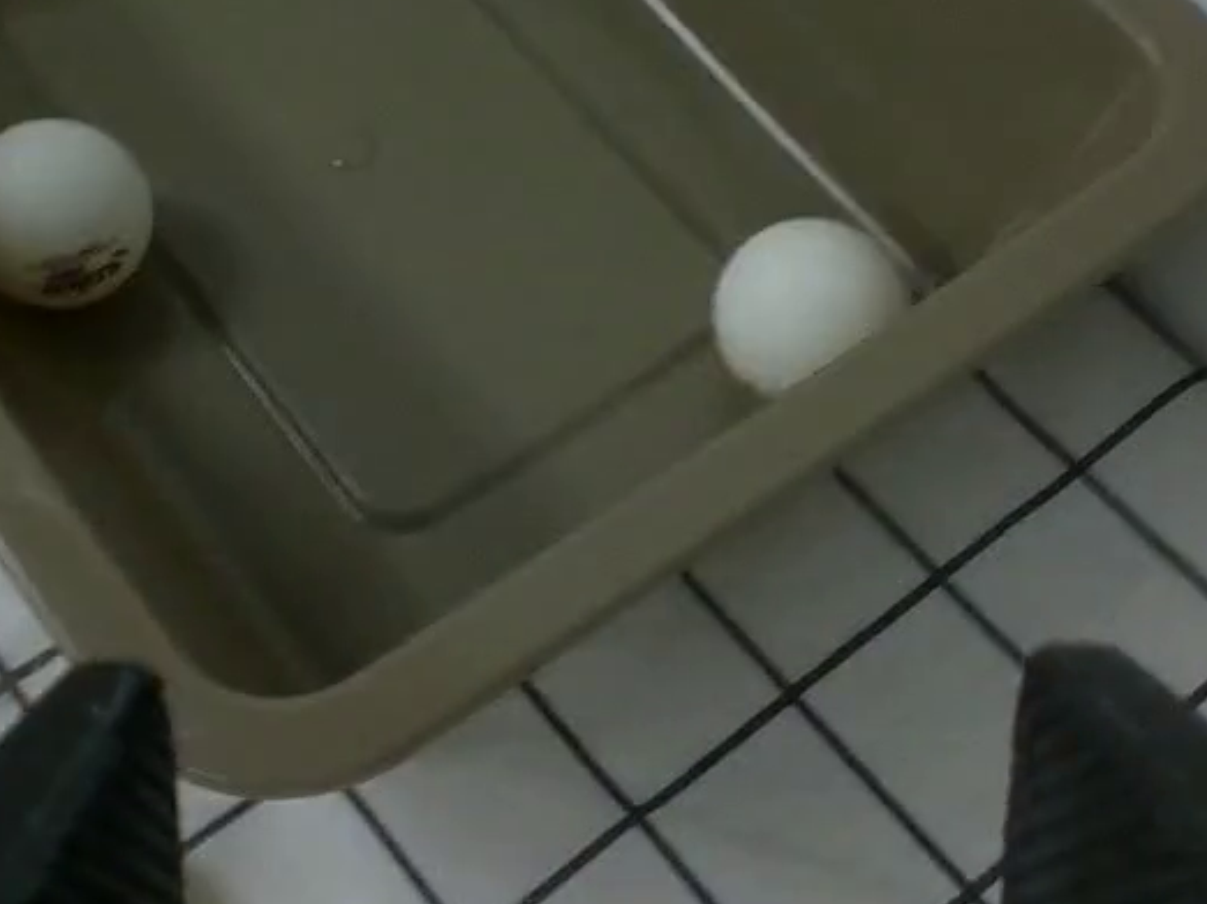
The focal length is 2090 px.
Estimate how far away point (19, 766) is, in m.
0.102
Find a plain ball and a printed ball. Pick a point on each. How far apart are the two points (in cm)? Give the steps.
Plain ball: at (808, 301), depth ~ 41.0 cm
Printed ball: at (54, 211), depth ~ 43.0 cm
Difference across the image ~ 15.3 cm
Depth difference = 43.0 - 41.0 = 2.0 cm
Total distance = sqrt(difference across the image**2 + depth difference**2) = sqrt(15.3**2 + 2.0**2) = 15.4 cm
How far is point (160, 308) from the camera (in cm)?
45.6
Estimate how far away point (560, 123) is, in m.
0.484
